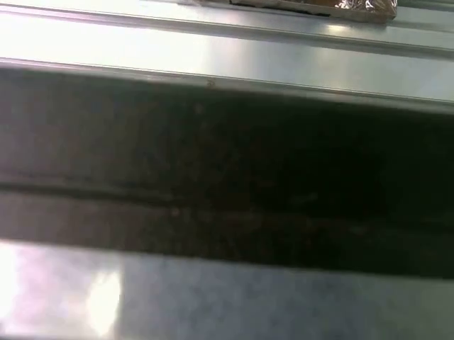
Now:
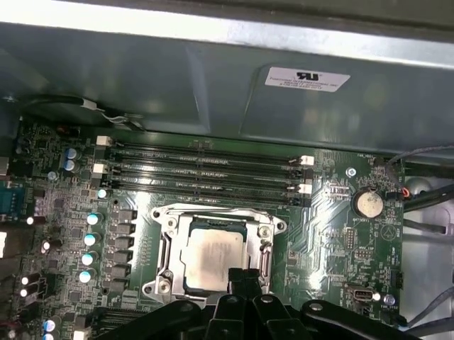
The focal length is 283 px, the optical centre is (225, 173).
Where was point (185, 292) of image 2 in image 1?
out of view
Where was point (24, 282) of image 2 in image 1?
out of view
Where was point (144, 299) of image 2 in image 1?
out of view
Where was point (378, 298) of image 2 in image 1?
out of view
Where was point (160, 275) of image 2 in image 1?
out of view
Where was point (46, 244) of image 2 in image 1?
out of view
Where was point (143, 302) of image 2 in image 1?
out of view
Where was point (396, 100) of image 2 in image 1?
out of view
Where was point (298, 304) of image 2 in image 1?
out of view
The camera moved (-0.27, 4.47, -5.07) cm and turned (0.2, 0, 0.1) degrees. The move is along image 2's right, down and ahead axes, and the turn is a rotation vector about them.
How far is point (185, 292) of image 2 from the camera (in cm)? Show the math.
Same point in image 1: out of view, so can't triangulate
Depth by eye ≈ 20.3 cm
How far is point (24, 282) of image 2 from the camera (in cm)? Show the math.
Same point in image 1: out of view, so can't triangulate
Depth by eye ≈ 19.4 cm
